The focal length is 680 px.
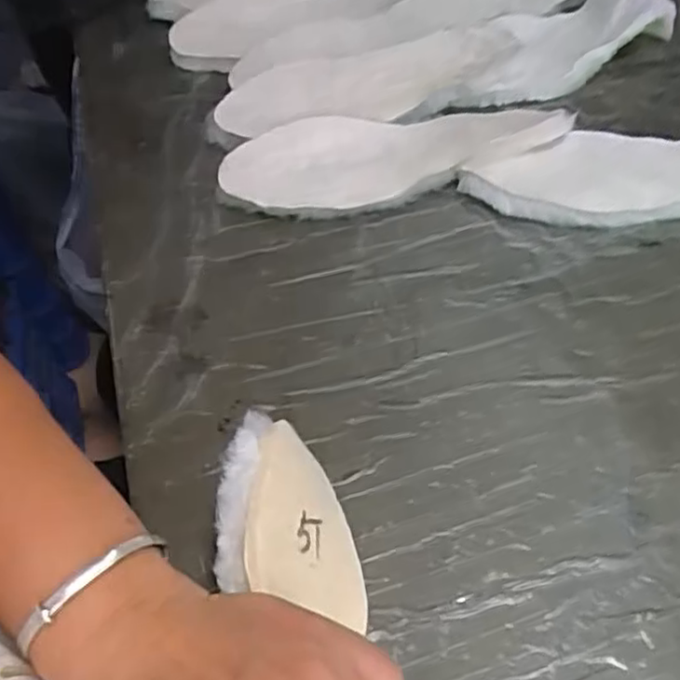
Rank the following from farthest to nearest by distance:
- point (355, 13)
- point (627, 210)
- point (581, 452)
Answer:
point (355, 13) → point (627, 210) → point (581, 452)

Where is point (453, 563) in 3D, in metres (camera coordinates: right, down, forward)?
(0.059, 0.116, 0.354)

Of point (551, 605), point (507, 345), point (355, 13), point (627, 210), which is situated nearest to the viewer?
point (551, 605)

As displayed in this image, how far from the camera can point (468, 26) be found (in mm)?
603

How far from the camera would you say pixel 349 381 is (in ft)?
1.394

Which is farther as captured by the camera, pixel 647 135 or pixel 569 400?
pixel 647 135

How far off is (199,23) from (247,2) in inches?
1.95

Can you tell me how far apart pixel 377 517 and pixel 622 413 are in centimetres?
16.0

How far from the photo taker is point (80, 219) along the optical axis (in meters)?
0.674

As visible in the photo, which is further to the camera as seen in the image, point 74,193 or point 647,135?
point 74,193

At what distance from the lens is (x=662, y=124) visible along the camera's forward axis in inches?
22.29

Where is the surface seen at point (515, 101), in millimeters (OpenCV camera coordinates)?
(150, -204, 580)

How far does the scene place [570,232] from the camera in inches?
19.38

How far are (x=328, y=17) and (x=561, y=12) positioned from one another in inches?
8.77

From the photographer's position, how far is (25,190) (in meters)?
1.046

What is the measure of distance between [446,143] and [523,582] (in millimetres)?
334

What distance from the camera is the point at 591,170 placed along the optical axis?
1.662 feet

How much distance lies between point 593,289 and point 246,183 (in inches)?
10.25

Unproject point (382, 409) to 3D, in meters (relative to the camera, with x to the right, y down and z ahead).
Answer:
(0.026, 0.042, 0.412)

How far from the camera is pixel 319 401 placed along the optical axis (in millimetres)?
417

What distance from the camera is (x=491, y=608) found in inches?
13.40

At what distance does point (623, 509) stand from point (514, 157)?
0.910 ft

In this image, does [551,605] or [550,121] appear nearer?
[551,605]
